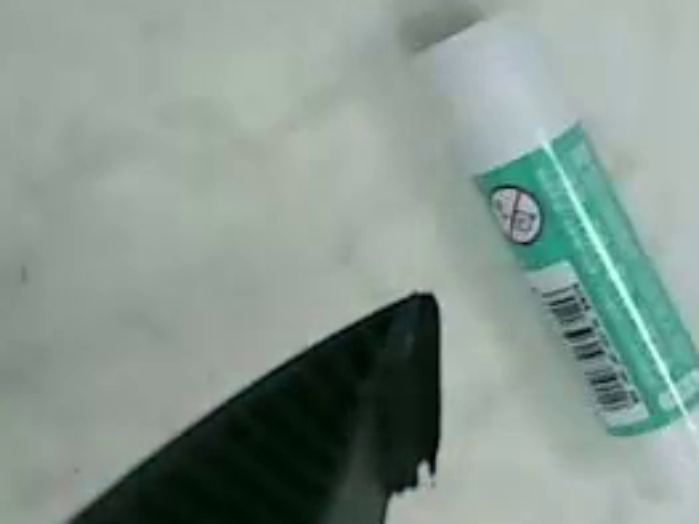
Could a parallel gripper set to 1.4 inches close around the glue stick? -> yes
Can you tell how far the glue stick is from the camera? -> roughly 7.7 inches
